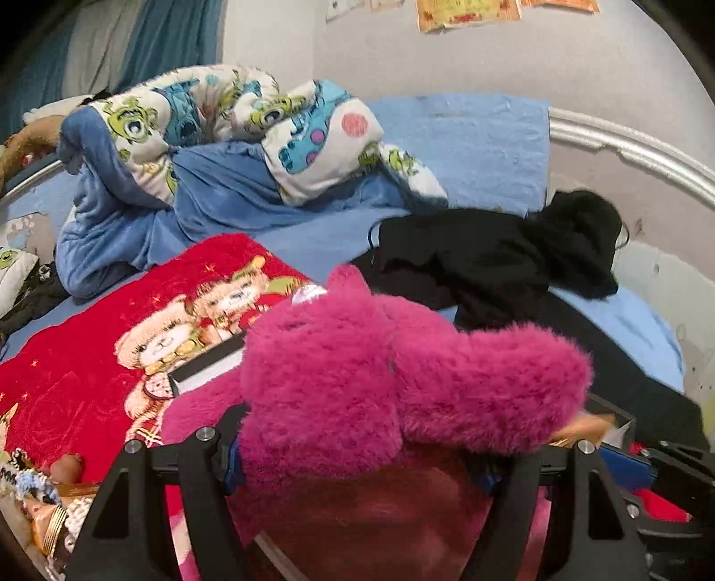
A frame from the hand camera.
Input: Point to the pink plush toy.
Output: <358, 371>
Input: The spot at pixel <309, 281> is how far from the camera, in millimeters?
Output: 381
